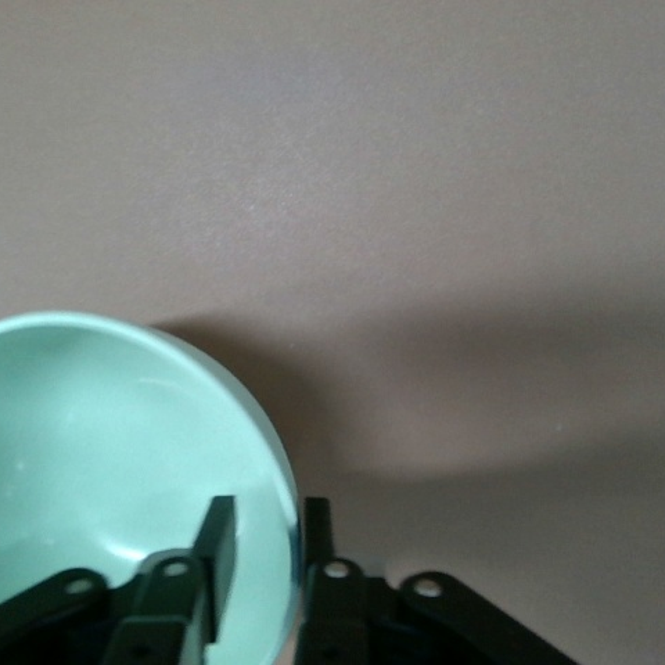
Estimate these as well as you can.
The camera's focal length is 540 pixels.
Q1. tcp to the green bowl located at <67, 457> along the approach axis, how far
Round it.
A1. approx. 4 centimeters

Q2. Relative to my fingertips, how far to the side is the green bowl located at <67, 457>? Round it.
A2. 8 centimeters to the left

